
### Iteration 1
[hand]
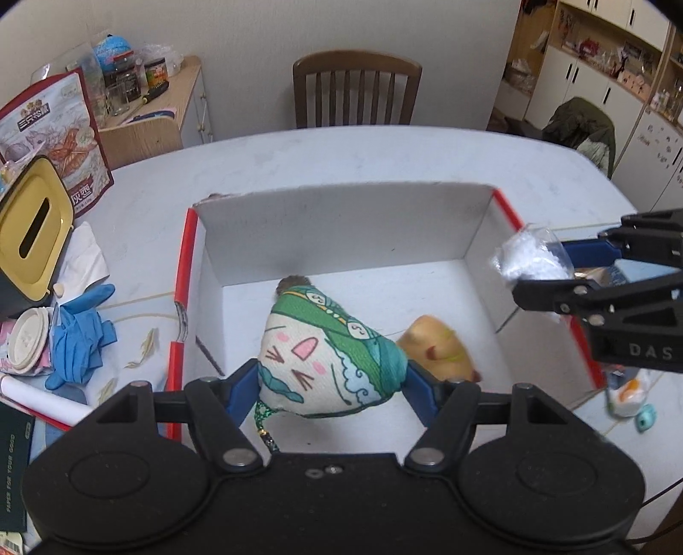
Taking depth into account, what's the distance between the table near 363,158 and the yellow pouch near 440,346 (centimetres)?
33.4 cm
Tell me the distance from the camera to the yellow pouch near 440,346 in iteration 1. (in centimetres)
23.1 cm

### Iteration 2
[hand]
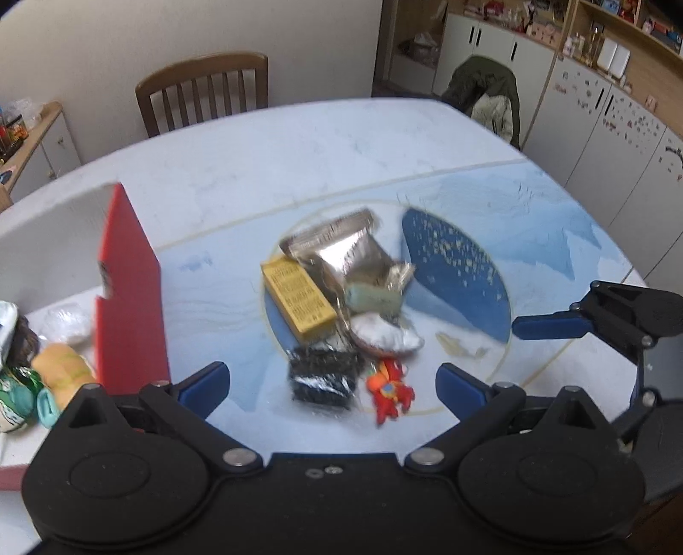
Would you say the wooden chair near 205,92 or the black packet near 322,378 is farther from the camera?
the wooden chair
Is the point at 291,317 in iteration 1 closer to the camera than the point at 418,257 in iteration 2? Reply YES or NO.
YES

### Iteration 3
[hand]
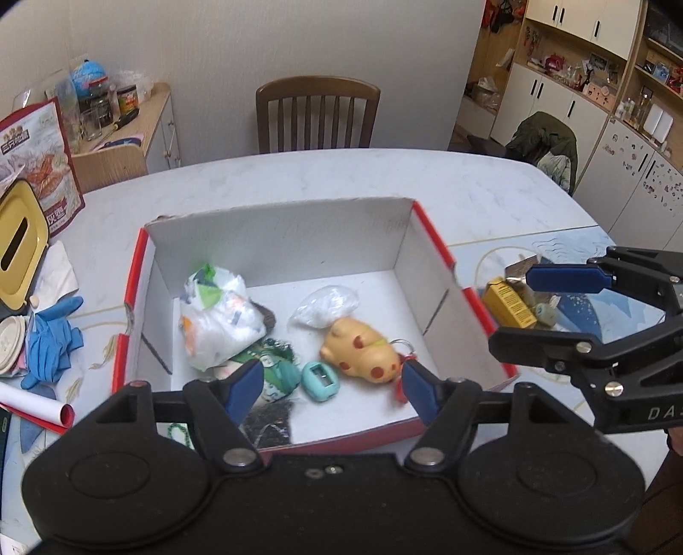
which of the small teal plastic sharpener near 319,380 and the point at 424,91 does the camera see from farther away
the point at 424,91
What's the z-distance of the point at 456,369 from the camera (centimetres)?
27.0 cm
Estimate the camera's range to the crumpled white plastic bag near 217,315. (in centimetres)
24.1 cm
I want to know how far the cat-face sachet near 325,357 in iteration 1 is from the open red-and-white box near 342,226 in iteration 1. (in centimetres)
17.4 cm
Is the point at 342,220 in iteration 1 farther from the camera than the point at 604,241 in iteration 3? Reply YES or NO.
NO

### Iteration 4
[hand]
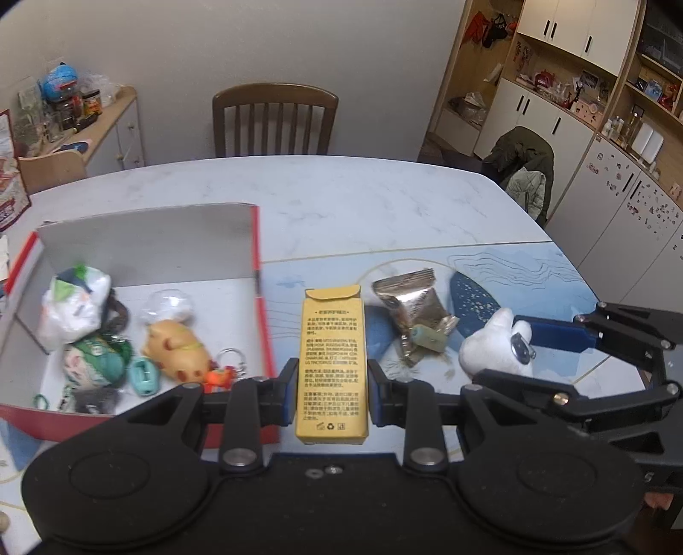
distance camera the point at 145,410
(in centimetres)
7.3 cm

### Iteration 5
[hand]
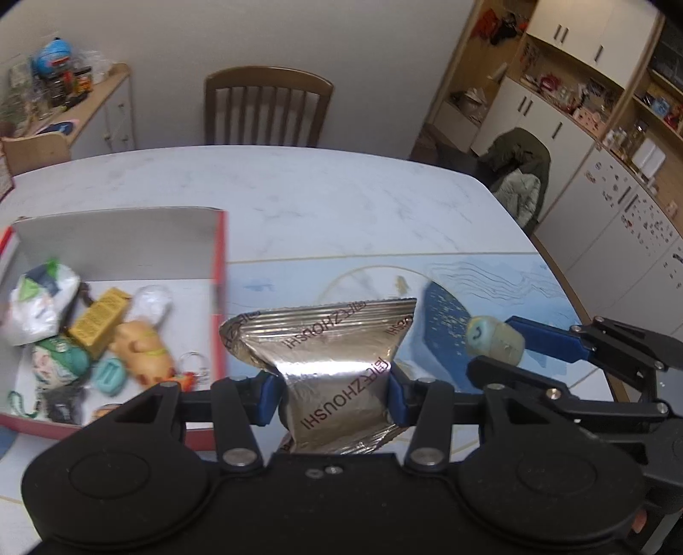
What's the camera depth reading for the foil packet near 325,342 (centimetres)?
12.2 cm
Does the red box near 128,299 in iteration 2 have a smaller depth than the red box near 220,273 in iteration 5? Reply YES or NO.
YES
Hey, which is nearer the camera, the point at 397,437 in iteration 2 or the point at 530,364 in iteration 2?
the point at 397,437 in iteration 2
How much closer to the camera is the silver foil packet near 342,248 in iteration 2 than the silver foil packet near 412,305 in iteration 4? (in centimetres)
8.4 cm
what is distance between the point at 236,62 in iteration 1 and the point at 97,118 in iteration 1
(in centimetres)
55.0 cm
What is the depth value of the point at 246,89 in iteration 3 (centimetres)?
93.1 cm
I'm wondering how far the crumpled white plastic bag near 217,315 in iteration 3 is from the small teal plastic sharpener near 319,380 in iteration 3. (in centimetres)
10.3 cm
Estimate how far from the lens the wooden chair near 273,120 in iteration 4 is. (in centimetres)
103.0 cm
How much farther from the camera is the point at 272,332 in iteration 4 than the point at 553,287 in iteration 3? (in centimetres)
17.8 cm
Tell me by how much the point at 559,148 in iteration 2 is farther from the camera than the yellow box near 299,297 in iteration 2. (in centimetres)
122.6 cm
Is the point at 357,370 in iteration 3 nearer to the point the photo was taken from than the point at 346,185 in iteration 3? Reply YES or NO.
YES
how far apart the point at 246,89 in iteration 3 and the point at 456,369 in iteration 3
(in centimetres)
111.1 cm
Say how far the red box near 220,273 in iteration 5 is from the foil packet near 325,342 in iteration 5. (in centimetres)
15.6 cm
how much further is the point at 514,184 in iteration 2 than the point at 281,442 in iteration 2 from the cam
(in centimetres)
22.3 cm
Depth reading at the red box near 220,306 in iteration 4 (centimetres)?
33.9 cm
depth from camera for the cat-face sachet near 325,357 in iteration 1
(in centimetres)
12.4 cm
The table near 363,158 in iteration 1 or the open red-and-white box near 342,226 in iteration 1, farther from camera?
the table
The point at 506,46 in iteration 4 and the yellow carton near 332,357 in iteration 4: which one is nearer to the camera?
the yellow carton near 332,357 in iteration 4
